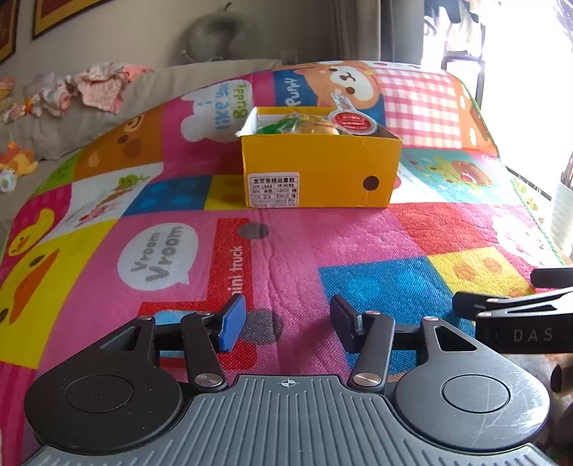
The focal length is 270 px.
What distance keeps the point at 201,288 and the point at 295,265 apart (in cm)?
7.2

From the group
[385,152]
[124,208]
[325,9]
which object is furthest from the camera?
[325,9]

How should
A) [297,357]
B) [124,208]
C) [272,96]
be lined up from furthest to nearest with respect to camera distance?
[272,96] → [124,208] → [297,357]

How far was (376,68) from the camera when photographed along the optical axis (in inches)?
17.90

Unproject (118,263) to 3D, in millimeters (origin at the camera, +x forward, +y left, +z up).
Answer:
(190, 140, -25)

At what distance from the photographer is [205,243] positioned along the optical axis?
22.2 cm

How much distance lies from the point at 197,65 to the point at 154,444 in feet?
3.954

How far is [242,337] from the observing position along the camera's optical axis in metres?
0.146

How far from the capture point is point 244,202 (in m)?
0.281

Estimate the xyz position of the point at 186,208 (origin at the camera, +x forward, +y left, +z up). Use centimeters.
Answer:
(27.1, 10.7, 2.7)

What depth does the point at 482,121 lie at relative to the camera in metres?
0.464

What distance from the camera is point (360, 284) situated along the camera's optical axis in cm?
18.7

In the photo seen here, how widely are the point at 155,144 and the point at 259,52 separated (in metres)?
0.923

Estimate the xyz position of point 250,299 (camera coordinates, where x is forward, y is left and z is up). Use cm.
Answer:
(17.3, 2.4, -4.4)

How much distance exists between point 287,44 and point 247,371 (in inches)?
52.91

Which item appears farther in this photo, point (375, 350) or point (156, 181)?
point (156, 181)

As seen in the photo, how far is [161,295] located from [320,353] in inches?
4.42

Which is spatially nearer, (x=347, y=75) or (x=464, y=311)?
(x=464, y=311)

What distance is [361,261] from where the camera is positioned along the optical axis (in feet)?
0.685

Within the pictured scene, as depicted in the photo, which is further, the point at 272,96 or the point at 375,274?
the point at 272,96

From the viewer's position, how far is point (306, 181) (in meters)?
0.257

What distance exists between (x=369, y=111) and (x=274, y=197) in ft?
0.978

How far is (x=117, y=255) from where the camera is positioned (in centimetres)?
20.0
